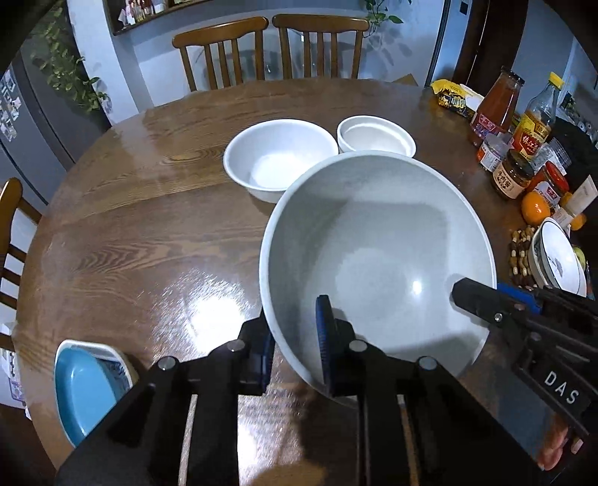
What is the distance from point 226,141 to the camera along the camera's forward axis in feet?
0.997

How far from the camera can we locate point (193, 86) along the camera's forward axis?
2.664 ft

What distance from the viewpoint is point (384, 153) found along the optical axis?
13.0cm

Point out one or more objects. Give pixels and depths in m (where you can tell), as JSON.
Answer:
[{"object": "medium white bowl", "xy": [280, 157], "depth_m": 0.265}, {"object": "small white bowl", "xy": [376, 137], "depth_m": 0.236}, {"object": "large white bowl", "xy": [378, 239], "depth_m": 0.158}, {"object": "blue dish", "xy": [86, 389]}, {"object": "wooden table", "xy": [131, 232], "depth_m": 0.231}]

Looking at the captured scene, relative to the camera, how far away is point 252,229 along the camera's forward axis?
0.753 feet

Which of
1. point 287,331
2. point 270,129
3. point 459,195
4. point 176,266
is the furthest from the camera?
point 270,129

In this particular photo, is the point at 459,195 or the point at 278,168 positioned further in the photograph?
the point at 278,168

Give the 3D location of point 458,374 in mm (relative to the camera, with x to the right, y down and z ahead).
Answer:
(89, 73, 90)

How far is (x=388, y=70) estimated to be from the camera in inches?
39.63

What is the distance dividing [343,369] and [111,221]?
335 millimetres

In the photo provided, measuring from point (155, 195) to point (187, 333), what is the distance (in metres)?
0.190

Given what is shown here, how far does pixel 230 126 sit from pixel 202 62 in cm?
97.8

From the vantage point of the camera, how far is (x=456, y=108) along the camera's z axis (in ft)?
1.201

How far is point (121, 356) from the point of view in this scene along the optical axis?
14.2 cm

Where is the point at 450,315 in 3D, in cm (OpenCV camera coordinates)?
(10.3, 4.8, 12.8)

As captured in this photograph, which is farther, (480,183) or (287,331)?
(480,183)

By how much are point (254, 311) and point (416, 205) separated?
0.155 m

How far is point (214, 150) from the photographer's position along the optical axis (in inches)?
11.61
